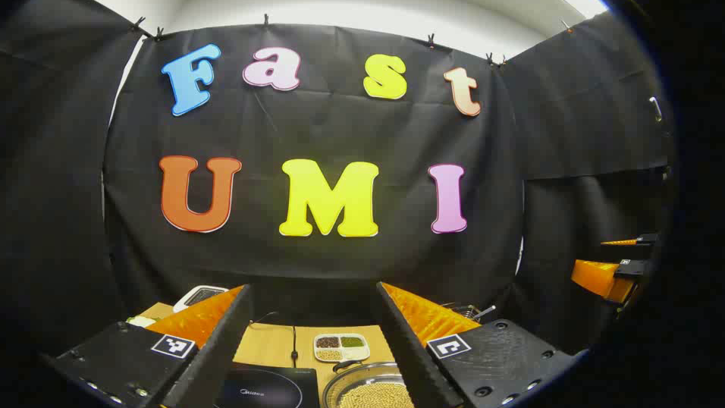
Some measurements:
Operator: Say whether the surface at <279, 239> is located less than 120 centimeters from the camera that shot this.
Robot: yes
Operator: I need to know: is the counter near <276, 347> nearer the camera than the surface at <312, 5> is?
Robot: yes
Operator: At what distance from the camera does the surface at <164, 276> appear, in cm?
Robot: Depth: 64.5 centimeters.
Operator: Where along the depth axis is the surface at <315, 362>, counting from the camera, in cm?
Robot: 52.6 centimeters from the camera.
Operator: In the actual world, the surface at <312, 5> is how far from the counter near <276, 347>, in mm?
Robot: approx 1637 millimeters
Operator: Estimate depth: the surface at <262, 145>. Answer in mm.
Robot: Somewhere near 740 millimeters.
